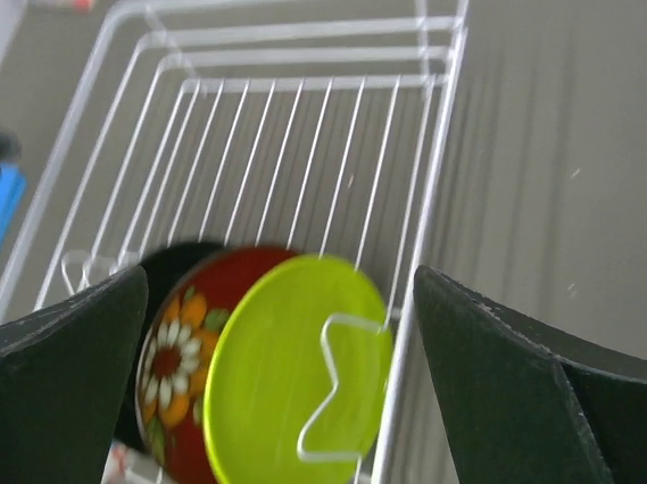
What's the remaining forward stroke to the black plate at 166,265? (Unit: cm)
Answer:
8cm
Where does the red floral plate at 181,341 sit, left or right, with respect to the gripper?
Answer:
left
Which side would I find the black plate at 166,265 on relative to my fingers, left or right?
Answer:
left
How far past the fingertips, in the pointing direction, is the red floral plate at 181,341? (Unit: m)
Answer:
0.03m
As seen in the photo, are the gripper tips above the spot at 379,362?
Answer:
yes
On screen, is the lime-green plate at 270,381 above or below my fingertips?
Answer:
below
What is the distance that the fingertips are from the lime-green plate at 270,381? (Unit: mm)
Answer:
120mm
